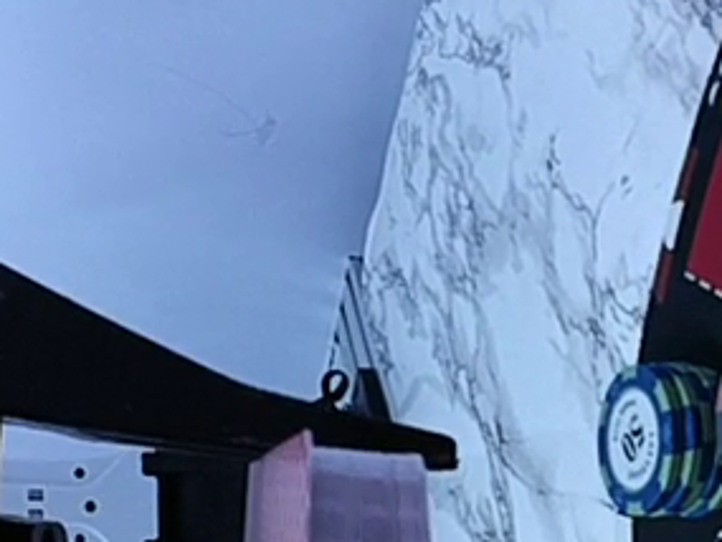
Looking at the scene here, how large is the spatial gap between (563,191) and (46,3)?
1.364 ft

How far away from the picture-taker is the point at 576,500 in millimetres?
284

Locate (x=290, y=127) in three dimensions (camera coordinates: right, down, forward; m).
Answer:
(-0.053, -0.104, 0.637)

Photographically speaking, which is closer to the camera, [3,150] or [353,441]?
[353,441]

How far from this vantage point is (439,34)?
0.495 m

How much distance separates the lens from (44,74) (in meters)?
0.595

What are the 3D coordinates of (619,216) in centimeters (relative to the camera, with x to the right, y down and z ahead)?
(8.3, -1.8, 27.2)

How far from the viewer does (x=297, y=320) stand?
749 mm

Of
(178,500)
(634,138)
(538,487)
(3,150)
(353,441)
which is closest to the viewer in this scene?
(353,441)

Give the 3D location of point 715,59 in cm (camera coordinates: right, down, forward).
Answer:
(9.6, -5.9, 22.2)

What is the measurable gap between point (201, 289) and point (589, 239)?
47.8cm

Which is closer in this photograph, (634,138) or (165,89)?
(634,138)

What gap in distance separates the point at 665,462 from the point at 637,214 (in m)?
0.090

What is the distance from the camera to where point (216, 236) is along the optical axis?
2.261ft

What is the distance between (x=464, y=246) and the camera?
422 millimetres

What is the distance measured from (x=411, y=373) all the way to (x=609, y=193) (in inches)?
9.28

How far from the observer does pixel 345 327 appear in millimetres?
689

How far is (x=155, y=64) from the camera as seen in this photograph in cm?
59.9

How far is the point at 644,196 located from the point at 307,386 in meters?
0.561

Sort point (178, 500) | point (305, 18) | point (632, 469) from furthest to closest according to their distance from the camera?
point (305, 18)
point (178, 500)
point (632, 469)

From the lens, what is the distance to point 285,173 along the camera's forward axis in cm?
66.0

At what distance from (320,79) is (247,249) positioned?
0.518 ft
